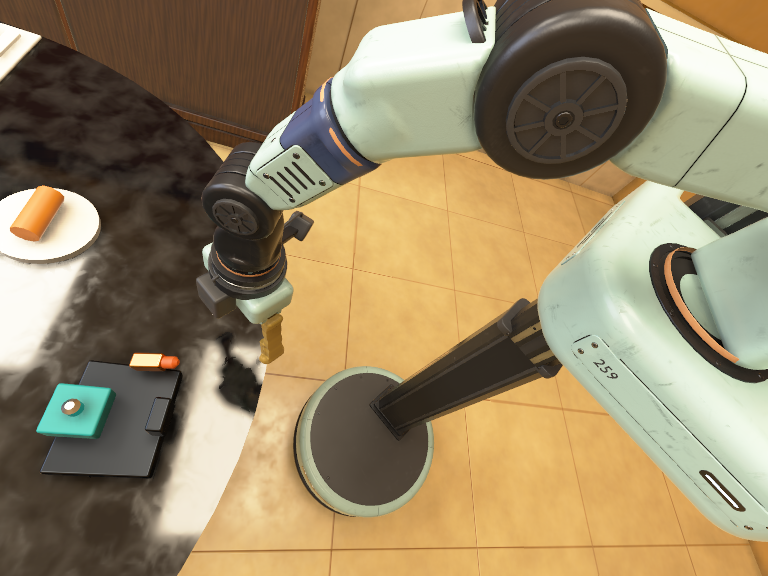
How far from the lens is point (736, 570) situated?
1.547 meters

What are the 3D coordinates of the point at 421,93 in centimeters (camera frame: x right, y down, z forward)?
(1.7, -8.6, 16.2)

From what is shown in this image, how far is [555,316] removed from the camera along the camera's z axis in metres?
0.297

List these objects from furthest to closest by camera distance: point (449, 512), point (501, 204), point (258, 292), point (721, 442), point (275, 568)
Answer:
point (501, 204), point (449, 512), point (275, 568), point (258, 292), point (721, 442)

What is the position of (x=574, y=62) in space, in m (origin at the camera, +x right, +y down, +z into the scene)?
(0.069, -0.081, 0.132)

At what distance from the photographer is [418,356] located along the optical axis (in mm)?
1507

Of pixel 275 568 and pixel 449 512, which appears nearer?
pixel 275 568

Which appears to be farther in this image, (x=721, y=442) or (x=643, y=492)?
(x=643, y=492)

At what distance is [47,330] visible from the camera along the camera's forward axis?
17.65 inches

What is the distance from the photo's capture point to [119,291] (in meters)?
0.497

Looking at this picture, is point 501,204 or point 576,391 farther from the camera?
point 501,204

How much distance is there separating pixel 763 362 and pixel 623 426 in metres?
0.097

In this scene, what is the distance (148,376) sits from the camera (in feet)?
1.453

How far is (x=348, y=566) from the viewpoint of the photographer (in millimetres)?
1089

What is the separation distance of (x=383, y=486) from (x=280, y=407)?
1.403 ft

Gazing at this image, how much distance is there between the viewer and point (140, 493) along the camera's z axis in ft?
1.333

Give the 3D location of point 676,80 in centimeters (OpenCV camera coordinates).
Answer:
(11.1, -7.9, 14.0)

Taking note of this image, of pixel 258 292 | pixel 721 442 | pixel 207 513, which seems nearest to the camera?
pixel 721 442

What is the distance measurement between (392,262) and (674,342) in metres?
1.463

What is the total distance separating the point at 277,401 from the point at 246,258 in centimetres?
105.3

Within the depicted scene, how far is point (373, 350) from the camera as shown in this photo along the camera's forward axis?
4.755ft

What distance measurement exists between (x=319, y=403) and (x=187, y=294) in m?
0.656

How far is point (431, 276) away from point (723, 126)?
1588 mm
